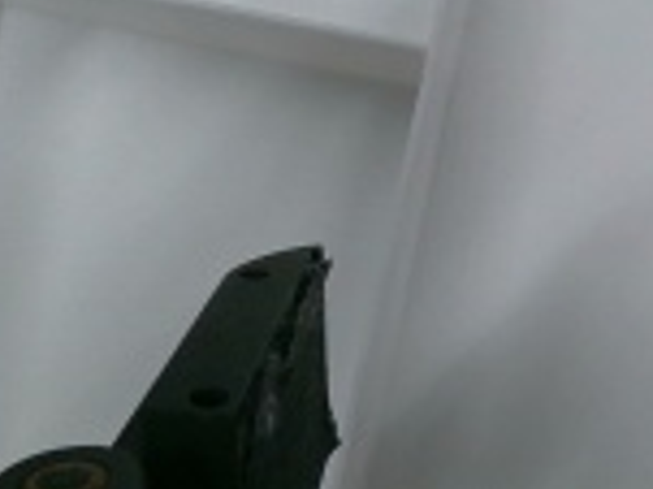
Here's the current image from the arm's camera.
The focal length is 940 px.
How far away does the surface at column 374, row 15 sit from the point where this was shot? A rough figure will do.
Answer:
0.15 m.
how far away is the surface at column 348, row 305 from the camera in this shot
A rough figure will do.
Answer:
0.15 m.
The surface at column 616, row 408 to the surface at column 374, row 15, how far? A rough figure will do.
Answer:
0.07 m.
